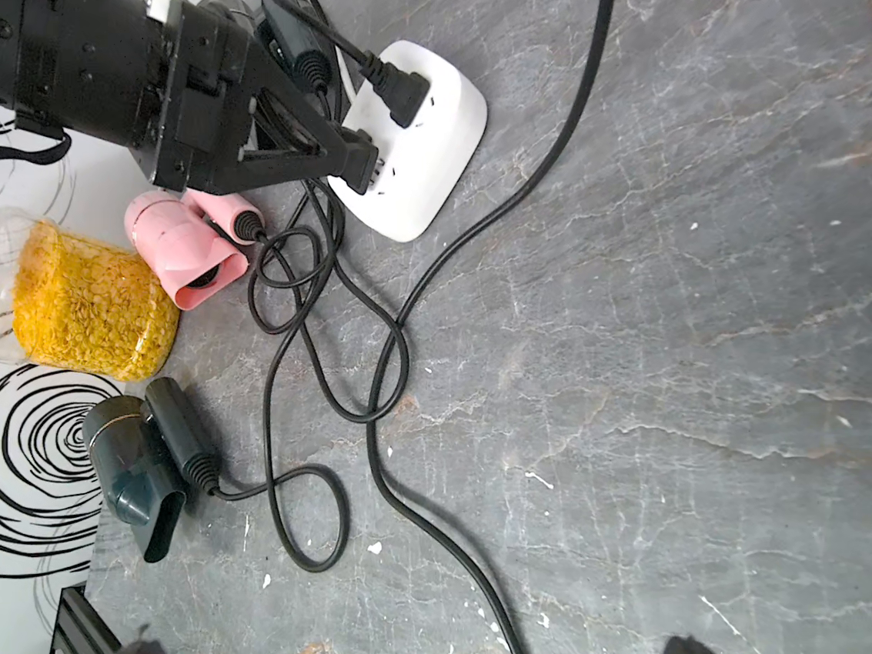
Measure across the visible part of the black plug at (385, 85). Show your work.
Actual size ≈ 4.0 cm
Edge pixels: (361, 72), (420, 106)
Size in pixels = √((420 − 361)² + (106 − 72)²) = 68 px
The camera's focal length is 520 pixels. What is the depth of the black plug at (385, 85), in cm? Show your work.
Depth = focal length × actual size ÷ size in pixels = 520 × 4.0 ÷ 68 = 30.6 cm
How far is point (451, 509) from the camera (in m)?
0.277
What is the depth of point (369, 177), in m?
0.311
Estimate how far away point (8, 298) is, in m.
0.467
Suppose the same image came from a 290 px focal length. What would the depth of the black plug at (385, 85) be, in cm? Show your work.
Depth = focal length × actual size ÷ size in pixels = 290 × 4.0 ÷ 68 = 17.1 cm
